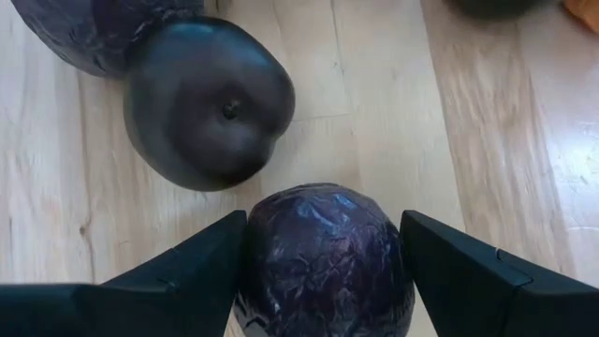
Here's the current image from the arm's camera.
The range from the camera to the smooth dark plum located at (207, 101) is 8.7 centimeters.
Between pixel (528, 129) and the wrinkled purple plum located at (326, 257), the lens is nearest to the wrinkled purple plum located at (326, 257).
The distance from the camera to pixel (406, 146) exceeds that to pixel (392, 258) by 4.4 centimeters.
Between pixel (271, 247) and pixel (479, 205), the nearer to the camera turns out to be pixel (271, 247).
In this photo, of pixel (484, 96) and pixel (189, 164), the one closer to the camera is pixel (189, 164).
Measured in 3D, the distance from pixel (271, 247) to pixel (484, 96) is 12.0 centimeters.
